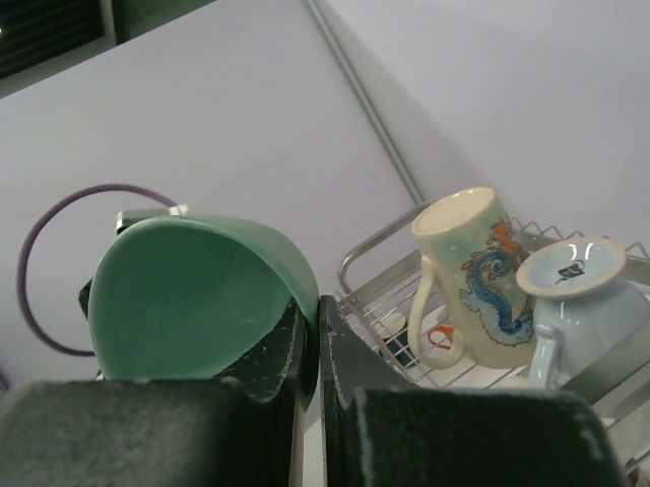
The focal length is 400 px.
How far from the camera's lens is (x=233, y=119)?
901mm

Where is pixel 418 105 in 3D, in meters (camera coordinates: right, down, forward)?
(0.215, -0.325, 0.908)

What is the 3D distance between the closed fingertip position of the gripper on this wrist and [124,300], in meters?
0.075

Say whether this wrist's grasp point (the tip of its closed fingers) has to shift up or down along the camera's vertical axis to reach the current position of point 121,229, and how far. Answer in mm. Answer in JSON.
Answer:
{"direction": "up", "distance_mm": 33}

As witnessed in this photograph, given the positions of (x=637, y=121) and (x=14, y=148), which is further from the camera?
(x=14, y=148)

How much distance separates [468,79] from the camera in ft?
2.521

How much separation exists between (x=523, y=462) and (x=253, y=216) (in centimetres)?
92.7

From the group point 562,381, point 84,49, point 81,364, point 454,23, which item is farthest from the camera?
point 84,49

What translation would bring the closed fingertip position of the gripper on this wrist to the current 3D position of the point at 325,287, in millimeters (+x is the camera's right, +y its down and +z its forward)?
(5, 84, 869)

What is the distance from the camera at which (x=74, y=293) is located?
0.795 metres

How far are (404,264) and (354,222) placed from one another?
18.88 inches

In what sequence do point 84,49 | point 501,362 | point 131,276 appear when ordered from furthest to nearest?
point 84,49 > point 501,362 > point 131,276

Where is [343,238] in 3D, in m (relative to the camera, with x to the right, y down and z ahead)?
(0.049, -0.020, 1.032)

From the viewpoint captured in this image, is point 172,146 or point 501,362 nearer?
point 501,362

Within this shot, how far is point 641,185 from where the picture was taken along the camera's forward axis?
643 millimetres

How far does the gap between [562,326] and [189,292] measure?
0.229 m

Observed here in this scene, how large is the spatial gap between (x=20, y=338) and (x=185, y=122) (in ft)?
1.775

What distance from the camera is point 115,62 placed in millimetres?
800

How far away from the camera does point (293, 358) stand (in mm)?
86

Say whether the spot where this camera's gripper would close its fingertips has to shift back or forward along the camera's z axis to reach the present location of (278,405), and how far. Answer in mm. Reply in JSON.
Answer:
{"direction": "back", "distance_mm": 108}

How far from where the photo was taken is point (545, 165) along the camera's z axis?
2.485 feet

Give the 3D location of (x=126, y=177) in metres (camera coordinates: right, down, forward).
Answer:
(-0.412, -0.145, 0.822)

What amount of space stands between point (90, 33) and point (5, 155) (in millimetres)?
2630

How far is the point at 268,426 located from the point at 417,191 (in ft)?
3.588

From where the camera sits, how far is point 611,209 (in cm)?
70.8

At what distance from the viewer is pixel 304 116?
967mm

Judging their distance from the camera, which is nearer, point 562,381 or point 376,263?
point 562,381
